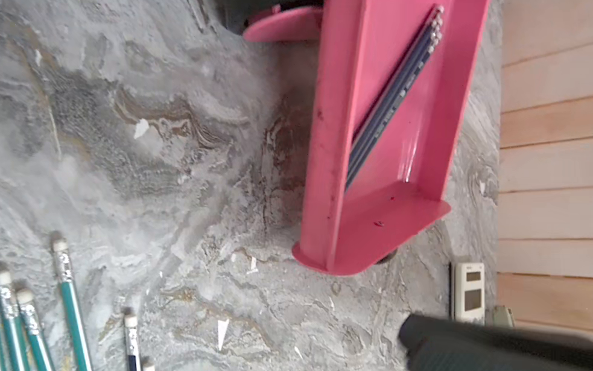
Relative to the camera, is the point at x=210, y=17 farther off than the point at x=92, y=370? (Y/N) Y
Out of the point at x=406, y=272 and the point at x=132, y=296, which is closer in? The point at x=132, y=296
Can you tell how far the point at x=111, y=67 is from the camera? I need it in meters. ~0.202 metres
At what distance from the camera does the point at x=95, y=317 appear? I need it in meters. ~0.185 metres
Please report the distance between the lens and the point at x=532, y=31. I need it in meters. ~0.762 metres
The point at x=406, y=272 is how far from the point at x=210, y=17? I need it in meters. ~0.318 metres
